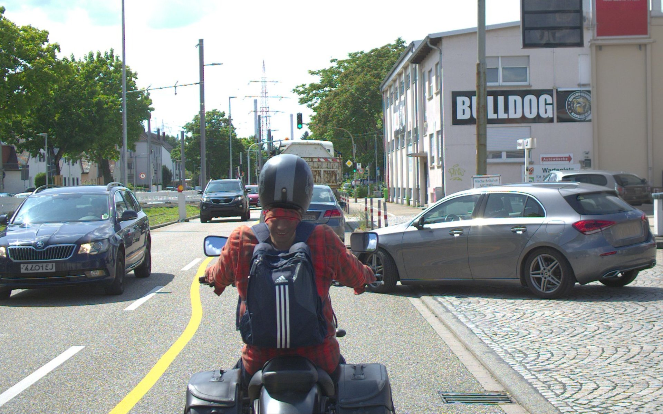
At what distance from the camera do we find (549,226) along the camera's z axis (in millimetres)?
14368

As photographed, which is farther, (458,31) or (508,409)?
(458,31)

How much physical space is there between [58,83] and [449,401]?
54.2 m

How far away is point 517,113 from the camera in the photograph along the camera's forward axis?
49577 millimetres

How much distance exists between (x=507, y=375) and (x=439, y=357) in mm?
1356

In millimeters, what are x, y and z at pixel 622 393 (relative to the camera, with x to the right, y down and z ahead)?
(2066, 1335, 8333)

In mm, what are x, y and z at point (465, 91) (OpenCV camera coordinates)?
(5703, -4626, 49563)

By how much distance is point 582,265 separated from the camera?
14.1 meters

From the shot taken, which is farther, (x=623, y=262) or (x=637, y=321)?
(x=623, y=262)

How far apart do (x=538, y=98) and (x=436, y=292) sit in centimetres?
3462

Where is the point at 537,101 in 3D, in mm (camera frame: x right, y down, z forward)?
(8711, -4199, 49575)

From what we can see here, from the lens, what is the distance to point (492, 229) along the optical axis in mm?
14882

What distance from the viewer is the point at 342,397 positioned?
4639 mm

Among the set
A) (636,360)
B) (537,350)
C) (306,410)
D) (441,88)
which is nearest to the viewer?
(306,410)

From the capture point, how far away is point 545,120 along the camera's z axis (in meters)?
49.4

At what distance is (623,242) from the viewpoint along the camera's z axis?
45.7 feet

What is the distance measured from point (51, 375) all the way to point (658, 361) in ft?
16.0

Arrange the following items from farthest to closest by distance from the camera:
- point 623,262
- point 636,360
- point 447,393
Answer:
point 623,262, point 636,360, point 447,393

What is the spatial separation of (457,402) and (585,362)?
5.59ft

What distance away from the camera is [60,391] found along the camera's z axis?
876 cm

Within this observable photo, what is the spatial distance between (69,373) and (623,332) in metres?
5.24

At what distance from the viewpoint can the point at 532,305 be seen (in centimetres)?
1407

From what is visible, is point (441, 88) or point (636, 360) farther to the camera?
point (441, 88)
